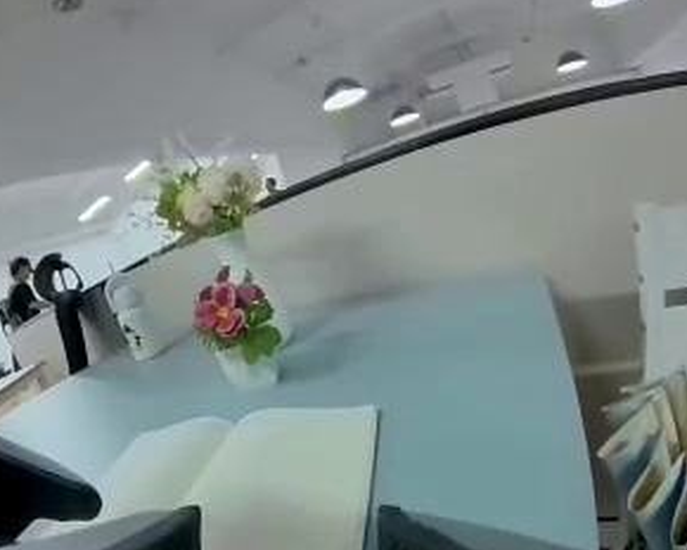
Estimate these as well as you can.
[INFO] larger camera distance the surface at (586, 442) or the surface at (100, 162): The surface at (100, 162).
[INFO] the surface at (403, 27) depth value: 4.460 metres.
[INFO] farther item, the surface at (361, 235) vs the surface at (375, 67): The surface at (375, 67).
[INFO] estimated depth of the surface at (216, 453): 0.280 metres.
